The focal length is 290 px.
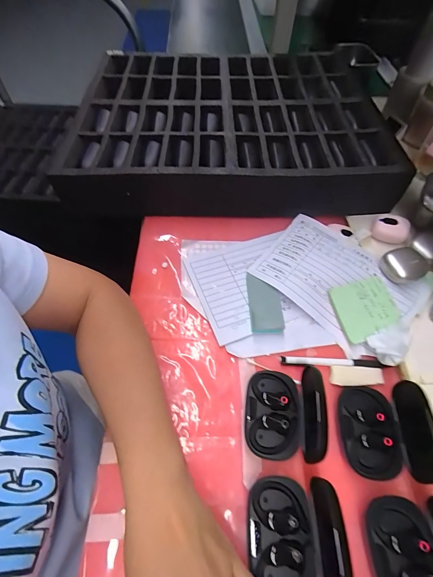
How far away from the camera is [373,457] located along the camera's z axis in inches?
11.21

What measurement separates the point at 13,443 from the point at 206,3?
88.32 inches

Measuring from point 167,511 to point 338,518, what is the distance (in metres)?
0.137

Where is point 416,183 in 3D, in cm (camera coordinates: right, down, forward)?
(37.3, -19.7, 53.8)

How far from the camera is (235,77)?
1.996 ft

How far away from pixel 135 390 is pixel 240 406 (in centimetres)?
12.4

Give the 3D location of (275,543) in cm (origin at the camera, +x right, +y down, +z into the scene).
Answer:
(5.1, 22.0, 24.7)

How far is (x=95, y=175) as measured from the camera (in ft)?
1.375

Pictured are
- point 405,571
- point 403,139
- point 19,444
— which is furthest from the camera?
point 403,139

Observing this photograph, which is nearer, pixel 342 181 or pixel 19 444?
pixel 19 444

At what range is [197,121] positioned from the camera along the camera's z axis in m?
0.503

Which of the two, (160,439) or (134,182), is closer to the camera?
(160,439)

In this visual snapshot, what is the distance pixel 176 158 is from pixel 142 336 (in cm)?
28.4

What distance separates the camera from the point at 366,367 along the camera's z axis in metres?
0.349

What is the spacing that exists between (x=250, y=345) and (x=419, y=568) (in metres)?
0.241

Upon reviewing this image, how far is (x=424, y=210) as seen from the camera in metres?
0.438

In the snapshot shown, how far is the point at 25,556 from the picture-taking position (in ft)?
0.615

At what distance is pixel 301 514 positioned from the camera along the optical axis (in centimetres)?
26.1

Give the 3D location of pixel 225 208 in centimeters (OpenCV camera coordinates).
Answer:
(1.5, -13.3, 48.1)

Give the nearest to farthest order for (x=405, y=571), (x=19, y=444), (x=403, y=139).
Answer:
1. (x=19, y=444)
2. (x=405, y=571)
3. (x=403, y=139)

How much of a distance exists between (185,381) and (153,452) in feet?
0.335

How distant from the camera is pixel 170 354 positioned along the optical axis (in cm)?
35.6
